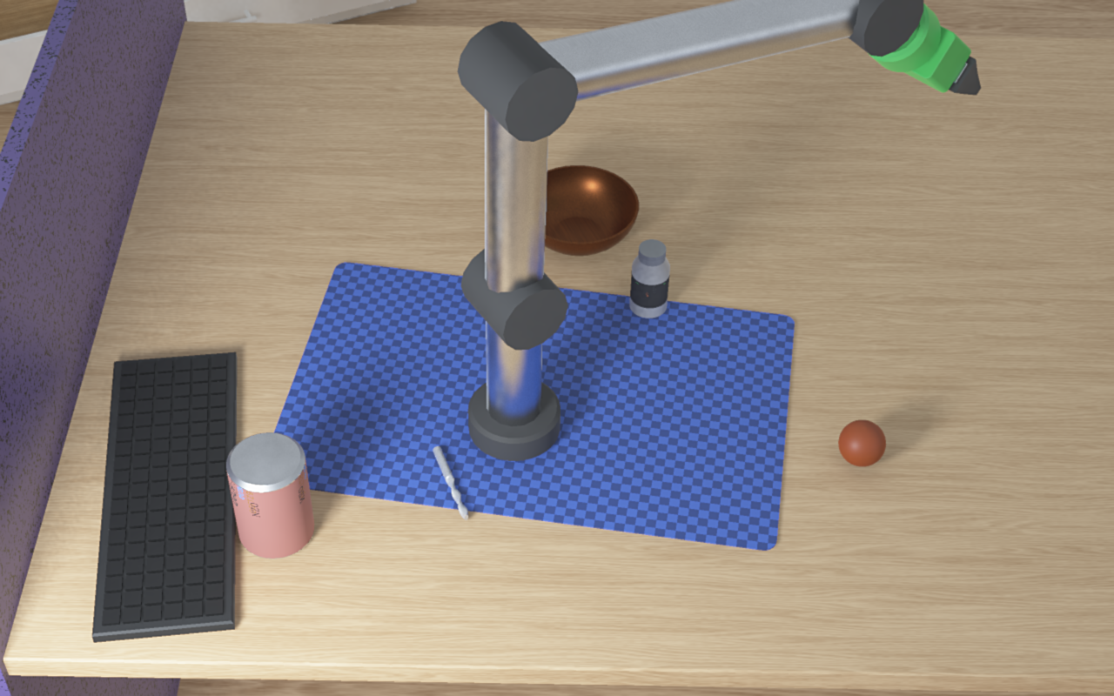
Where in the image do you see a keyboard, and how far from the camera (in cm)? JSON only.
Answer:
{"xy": [168, 500], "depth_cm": 166.4}

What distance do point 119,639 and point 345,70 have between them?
2.977 ft

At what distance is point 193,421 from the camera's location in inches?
68.31

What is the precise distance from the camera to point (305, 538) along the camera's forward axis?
163.2 cm

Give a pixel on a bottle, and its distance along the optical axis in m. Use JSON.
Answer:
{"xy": [649, 280], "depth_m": 1.834}

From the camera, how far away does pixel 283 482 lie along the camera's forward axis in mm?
1560

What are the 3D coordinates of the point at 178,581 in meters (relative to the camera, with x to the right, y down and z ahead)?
(-0.360, 0.222, 1.591)

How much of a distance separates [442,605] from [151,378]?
425 millimetres

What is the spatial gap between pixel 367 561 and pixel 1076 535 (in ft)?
2.31

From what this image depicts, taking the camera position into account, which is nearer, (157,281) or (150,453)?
(150,453)

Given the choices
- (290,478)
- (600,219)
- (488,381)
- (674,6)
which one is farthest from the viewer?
(674,6)

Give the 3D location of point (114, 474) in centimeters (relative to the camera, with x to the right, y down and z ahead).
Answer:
(-44.5, 12.7, 168.3)

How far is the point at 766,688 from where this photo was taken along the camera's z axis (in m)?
2.31

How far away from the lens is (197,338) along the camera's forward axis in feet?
6.05

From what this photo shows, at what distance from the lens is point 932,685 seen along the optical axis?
1.56m

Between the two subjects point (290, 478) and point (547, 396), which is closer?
point (290, 478)

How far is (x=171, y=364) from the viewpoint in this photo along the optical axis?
1792 mm

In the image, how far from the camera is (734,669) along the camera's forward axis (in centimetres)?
155.2

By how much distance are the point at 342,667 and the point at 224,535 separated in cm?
18.9
